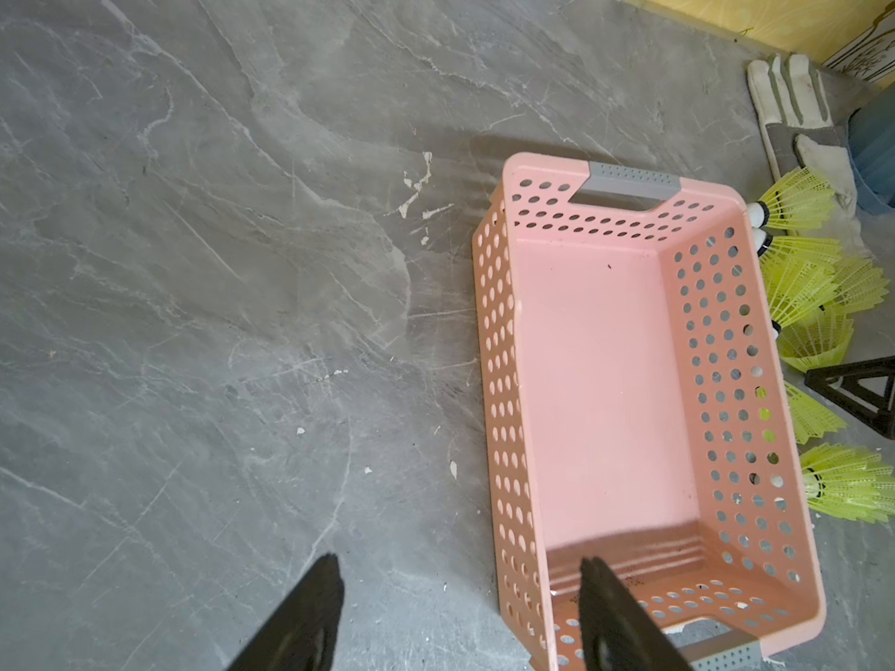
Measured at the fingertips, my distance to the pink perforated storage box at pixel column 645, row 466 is 29.4 centimeters.
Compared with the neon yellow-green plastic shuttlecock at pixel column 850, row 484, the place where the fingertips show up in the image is lower.
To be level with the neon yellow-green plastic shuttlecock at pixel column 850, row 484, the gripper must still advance 19.7 centimeters.
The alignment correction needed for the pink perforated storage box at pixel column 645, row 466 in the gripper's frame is 16.1 centimeters right and 14.6 centimeters down.
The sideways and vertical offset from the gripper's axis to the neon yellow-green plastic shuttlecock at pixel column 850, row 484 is 34.0 centimeters right and 16.4 centimeters down.
